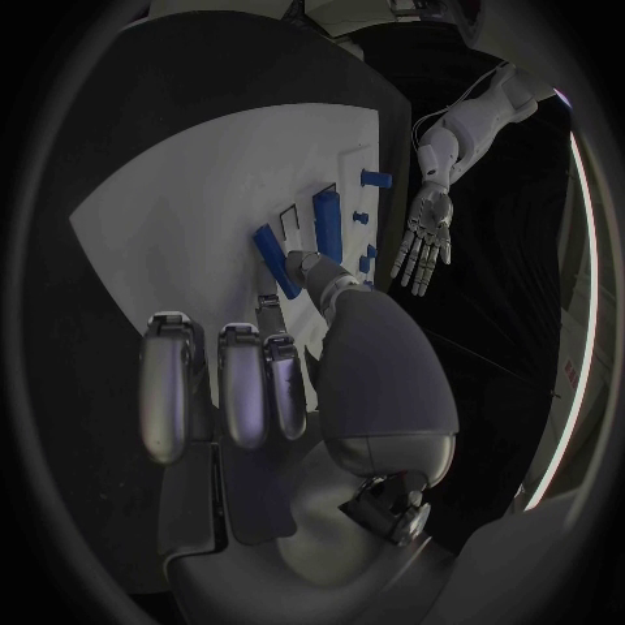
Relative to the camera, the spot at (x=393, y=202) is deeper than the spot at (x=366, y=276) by 55 mm.
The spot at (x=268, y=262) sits 133 mm from the camera.
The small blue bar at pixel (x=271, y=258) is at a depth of 131 mm.
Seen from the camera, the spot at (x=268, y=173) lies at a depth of 121 mm.
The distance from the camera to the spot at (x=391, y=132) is 294 mm.
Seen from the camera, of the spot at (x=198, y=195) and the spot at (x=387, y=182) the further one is the spot at (x=387, y=182).
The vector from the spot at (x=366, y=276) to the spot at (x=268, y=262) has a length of 280 mm.
